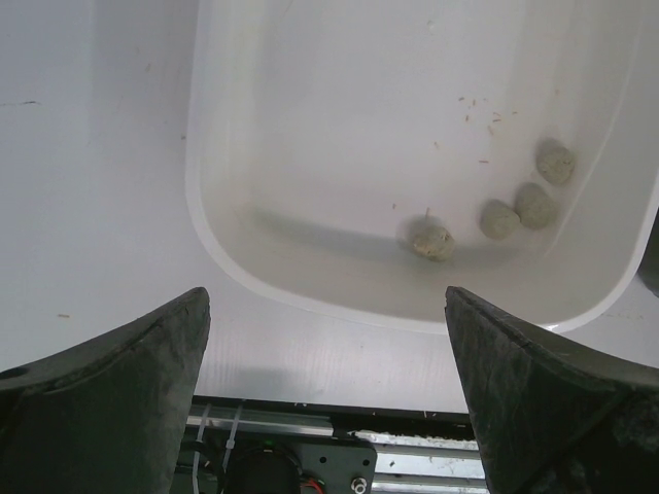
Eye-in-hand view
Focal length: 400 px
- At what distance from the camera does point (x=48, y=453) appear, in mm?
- 66 millimeters
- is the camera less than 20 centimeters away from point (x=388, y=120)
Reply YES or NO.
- NO
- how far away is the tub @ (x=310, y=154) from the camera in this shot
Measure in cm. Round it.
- 33 centimeters
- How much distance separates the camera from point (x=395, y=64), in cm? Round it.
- 33 centimeters
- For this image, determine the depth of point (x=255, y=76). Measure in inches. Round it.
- 12 inches
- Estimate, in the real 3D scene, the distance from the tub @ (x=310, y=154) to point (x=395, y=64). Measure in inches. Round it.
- 4 inches
